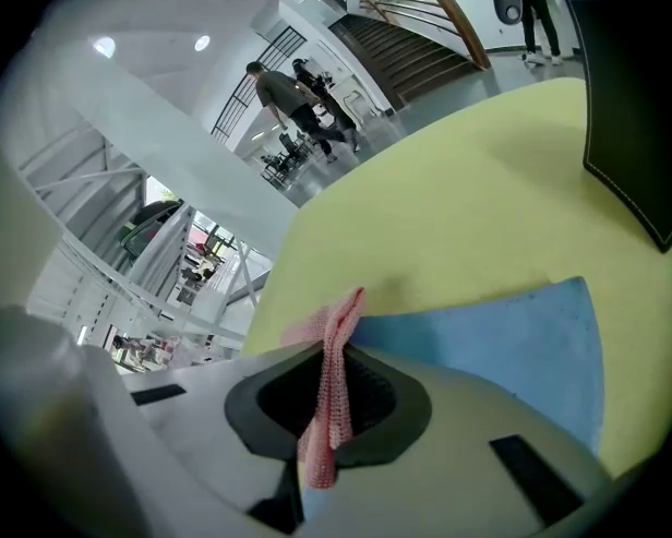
- Depth check: which is nearer the camera, point (416, 152) or point (427, 295)?
(1) point (427, 295) (2) point (416, 152)
- 1
- Quick one: depth of point (387, 302)?
(1) 6.6 cm (2) 11.7 cm (3) 3.8 cm
- 2
- Which is the more faraway one, point (227, 222) or point (355, 175)?
(1) point (355, 175) (2) point (227, 222)
- 2
- how far away is point (426, 167) from point (355, 175)
(1) 14.0 cm (2) 29.0 cm
- 1
- Tell me the distance from the camera to point (407, 266).
(1) 20.2 cm (2) 11.9 cm
- 2
- How far back from the lens is point (426, 167)?
(1) 15.3 cm (2) 22.7 cm (3) 10.3 cm
- 1
